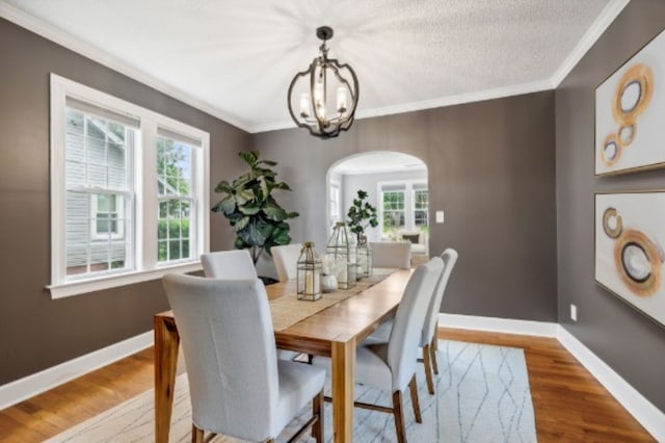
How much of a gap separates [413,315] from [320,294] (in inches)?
21.9

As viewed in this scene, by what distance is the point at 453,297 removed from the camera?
3.81 m

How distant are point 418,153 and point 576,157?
154cm

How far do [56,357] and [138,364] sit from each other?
1.87 ft

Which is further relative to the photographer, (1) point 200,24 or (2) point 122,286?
(2) point 122,286

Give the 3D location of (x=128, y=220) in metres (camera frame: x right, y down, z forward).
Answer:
(-1.88, 0.00, 3.17)

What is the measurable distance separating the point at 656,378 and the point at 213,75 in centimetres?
385

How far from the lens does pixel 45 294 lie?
247 centimetres

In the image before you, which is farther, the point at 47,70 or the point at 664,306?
the point at 47,70

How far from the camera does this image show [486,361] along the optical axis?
287cm

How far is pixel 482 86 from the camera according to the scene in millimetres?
3510

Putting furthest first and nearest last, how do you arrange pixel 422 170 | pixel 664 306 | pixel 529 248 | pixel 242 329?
1. pixel 422 170
2. pixel 529 248
3. pixel 664 306
4. pixel 242 329

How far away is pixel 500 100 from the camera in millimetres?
3613

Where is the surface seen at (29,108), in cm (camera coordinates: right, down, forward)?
(-209, -78, 238)

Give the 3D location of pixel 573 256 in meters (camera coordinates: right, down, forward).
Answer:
(2.12, 0.31, 3.04)

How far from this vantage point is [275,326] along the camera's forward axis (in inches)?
58.5

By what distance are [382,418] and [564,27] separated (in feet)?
9.58

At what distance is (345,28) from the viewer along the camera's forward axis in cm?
241

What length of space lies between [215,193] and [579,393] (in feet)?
12.9

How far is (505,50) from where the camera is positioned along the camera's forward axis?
2770mm

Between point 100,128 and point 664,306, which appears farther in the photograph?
point 100,128

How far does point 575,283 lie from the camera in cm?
299

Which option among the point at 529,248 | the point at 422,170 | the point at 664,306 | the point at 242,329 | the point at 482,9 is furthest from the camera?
the point at 422,170
